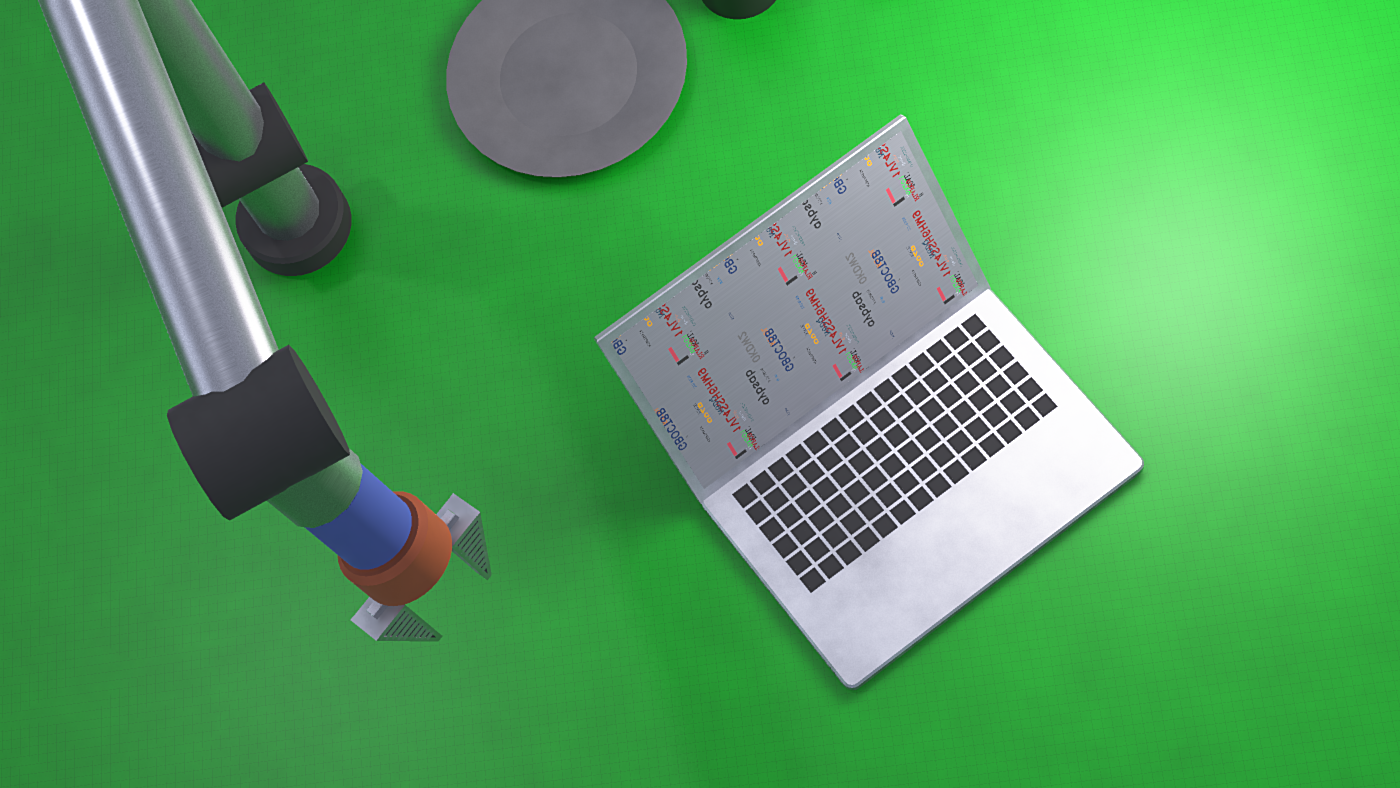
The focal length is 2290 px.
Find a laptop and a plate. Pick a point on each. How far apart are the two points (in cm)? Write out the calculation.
Laptop: at (865, 408), depth ≈ 196.1 cm
Plate: at (565, 80), depth ≈ 212.8 cm
Difference in the image plane ≈ 40.3 cm
Depth difference = 212.8 - 196.1 = 16.7 cm
Distance = sqrt(difference in the image plane^2 + depth difference^2) = sqrt(40.3^2 + 16.7^2) = 43.6 cm
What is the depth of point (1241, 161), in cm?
201.2
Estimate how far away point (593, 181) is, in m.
2.090
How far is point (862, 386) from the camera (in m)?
1.969
